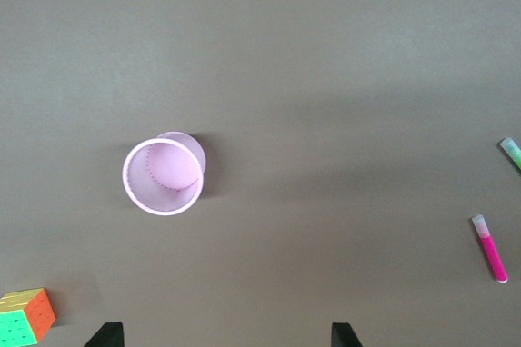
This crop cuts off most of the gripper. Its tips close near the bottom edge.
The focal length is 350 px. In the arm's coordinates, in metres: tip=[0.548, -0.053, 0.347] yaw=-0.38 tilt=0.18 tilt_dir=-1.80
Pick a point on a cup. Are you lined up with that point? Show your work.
Cup: at (163, 169)
Spot straight below the gripper: (235, 190)
Offset right in the picture ≈ -0.098 m
Offset up in the picture ≈ 0.035 m
Picture right, in the arm's axes = (cos(yaw), sin(yaw)) = (cos(-0.38), sin(-0.38)) = (0.929, -0.371)
Picture up, in the arm's axes = (-sin(yaw), cos(yaw)) = (0.371, 0.929)
Move = offset right × picture right + offset up × picture up = -0.098 × (0.929, -0.371) + 0.035 × (0.371, 0.929) = (-0.078, 0.069) m
Goal = tip + move = (0.548, -0.053) + (-0.078, 0.069) = (0.470, 0.016) m
Length of the move = √((-0.078)² + 0.069²) = 0.104 m
Lined up (within 0.02 m)? 0.104 ≥ 0.02, so no
